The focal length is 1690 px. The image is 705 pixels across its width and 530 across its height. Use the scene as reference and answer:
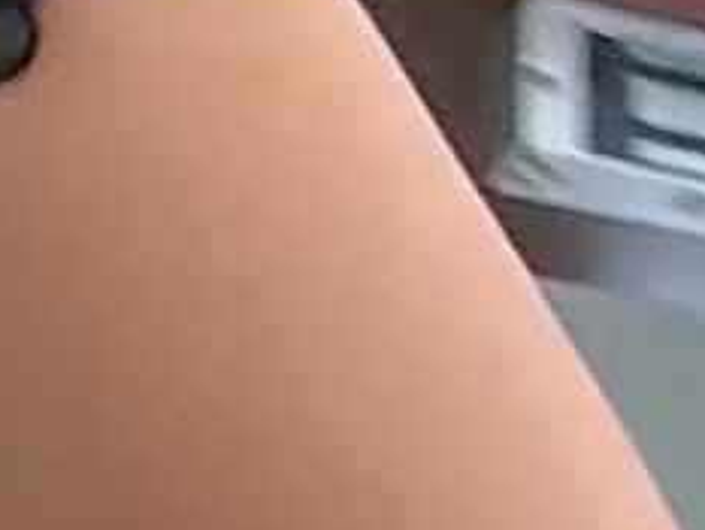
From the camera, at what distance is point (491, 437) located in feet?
0.65

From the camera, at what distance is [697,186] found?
0.43m

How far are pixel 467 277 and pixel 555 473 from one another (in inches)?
1.06

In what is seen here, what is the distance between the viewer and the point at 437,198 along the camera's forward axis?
0.696 ft

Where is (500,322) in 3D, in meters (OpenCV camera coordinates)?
(0.018, 0.007, 0.205)

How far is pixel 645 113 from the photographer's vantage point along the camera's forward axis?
440 mm

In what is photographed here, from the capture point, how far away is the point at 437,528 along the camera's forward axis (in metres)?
0.20

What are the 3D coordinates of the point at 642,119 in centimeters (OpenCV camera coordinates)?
(7.5, -3.8, 43.8)

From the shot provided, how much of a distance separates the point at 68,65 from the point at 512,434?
71 mm

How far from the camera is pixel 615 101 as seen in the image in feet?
1.44

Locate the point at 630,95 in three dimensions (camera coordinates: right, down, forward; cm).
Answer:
(7.3, -4.5, 44.2)

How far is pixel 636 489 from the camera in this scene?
19.7 centimetres

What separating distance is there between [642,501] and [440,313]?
0.108 ft

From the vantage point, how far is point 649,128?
1.436 feet

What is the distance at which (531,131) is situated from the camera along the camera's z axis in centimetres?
42.1
